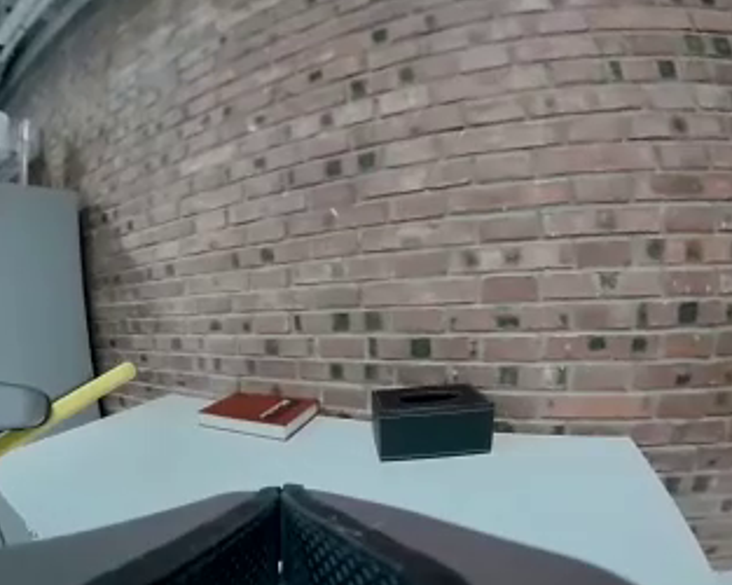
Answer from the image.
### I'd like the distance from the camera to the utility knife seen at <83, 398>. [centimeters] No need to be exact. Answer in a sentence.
Relative to the camera, the utility knife seen at <83, 398> sits at a depth of 18 cm.

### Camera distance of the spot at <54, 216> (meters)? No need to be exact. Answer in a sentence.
The z-distance from the camera to the spot at <54, 216> is 0.90 m.

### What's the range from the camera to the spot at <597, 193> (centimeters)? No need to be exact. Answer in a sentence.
Looking through the camera, the spot at <597, 193> is about 62 cm away.

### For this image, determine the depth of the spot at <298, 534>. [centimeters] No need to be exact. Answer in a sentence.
Measured from the camera, the spot at <298, 534> is 9 cm away.

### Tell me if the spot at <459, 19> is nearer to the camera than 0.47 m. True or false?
False

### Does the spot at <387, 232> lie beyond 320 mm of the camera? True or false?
True

